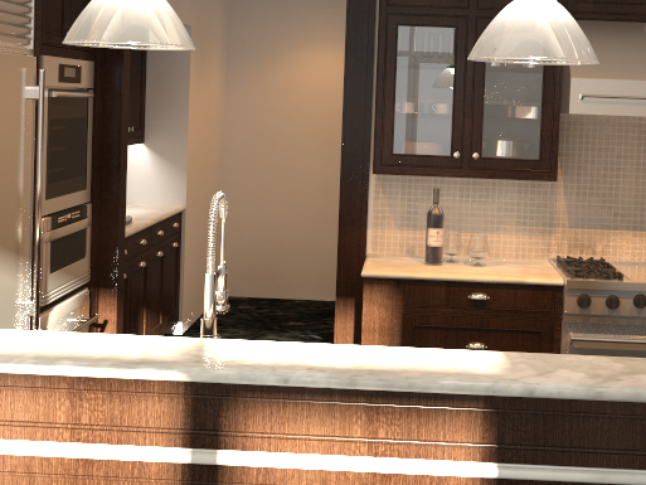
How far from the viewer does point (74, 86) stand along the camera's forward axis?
17.3 feet

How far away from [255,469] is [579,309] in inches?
113

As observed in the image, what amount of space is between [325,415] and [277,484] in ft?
0.62

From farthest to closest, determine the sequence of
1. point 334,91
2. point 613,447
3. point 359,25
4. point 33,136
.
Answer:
point 334,91, point 359,25, point 33,136, point 613,447

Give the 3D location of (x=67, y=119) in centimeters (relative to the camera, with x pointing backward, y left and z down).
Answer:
(-521, 119, -58)

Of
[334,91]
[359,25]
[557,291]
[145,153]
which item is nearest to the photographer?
[557,291]

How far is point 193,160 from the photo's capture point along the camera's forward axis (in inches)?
316

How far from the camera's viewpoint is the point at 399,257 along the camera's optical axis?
565 centimetres

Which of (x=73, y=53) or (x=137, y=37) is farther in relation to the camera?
(x=73, y=53)

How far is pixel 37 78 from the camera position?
4796mm

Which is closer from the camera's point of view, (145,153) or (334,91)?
(145,153)

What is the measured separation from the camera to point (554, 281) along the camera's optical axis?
16.8 ft

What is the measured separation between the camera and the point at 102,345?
8.86 feet

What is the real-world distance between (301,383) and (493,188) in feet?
11.1

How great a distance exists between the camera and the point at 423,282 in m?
5.18

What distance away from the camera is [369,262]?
17.9 feet

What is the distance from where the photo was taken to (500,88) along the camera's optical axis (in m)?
5.35

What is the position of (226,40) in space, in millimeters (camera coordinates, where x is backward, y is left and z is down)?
(-9120, 799, -1663)

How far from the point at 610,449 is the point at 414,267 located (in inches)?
113

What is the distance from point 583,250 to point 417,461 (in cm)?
342

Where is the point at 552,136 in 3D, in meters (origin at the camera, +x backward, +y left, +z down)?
(-5.35, -1.12, -0.51)

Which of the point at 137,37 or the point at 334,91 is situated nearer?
the point at 137,37

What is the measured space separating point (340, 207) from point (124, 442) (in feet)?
10.9
